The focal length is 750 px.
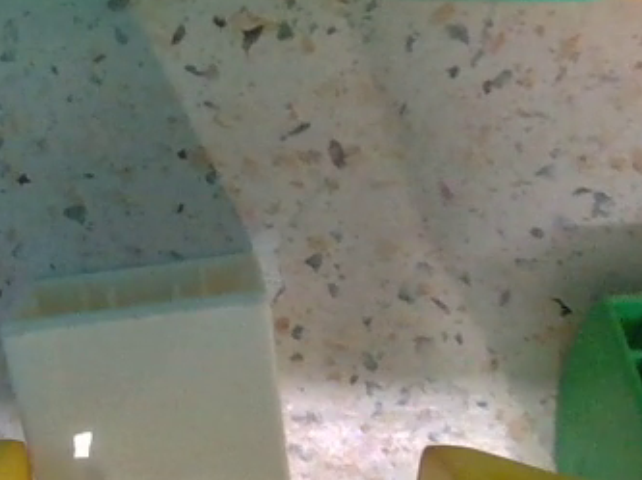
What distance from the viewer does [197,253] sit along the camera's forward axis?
0.099m

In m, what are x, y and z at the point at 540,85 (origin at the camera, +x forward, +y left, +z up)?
(0.100, -0.028, 0.020)

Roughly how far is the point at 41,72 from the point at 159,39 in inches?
0.60

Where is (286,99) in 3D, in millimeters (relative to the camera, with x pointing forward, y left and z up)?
(95, 5, 18)

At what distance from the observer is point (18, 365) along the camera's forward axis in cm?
8.7

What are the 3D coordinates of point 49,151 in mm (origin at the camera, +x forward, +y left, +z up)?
(92, 35, 11)

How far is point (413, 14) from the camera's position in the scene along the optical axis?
0.310 feet

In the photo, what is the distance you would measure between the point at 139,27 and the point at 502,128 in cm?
4.8

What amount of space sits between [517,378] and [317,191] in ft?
0.133

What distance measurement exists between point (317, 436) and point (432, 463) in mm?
25

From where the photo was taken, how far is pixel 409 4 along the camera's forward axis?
0.308 feet

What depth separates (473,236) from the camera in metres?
0.105

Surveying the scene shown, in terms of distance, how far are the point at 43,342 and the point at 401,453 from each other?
0.055 meters

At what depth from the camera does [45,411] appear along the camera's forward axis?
0.291ft

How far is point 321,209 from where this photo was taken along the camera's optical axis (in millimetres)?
100

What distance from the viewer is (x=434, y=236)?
0.341ft

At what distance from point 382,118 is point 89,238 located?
1.62 inches

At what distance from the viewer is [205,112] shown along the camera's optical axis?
9.4 cm
